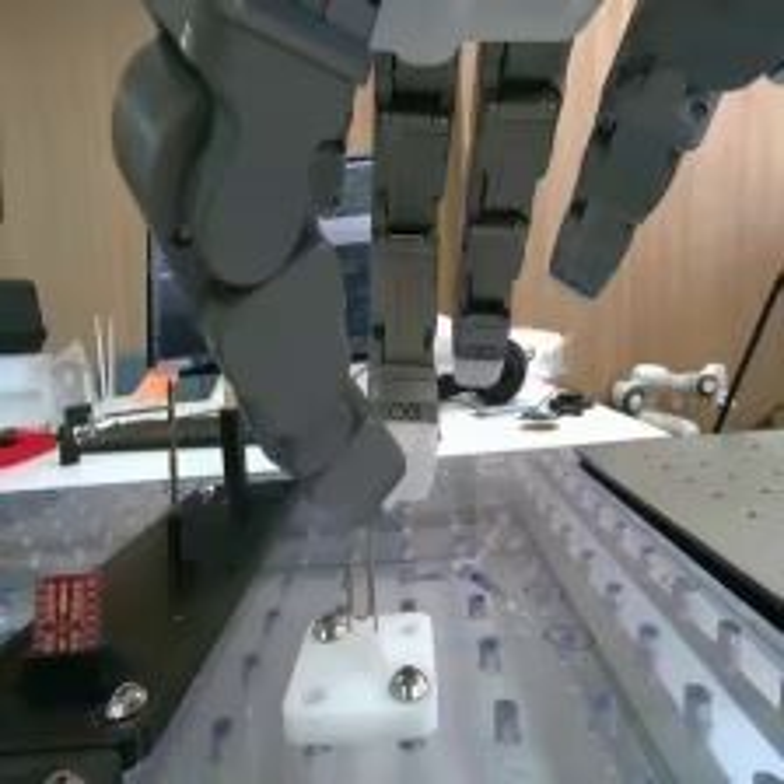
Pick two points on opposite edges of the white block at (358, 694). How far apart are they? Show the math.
True size: about 2.7 cm
Edge pixels: (352, 634), (364, 741)
Size in the image = sqrt((364 - 352)^2 + (741 - 634)^2) = 108 px
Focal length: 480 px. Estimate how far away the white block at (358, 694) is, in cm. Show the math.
Depth = focal length * true size / size in the image = 480 * 2.7 / 108 = 12.0 cm
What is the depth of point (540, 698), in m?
0.127
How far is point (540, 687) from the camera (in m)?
0.131
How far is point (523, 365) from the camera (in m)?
0.929
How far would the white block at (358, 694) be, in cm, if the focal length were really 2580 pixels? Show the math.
Depth = focal length * true size / size in the image = 2580 * 2.7 / 108 = 64.5 cm
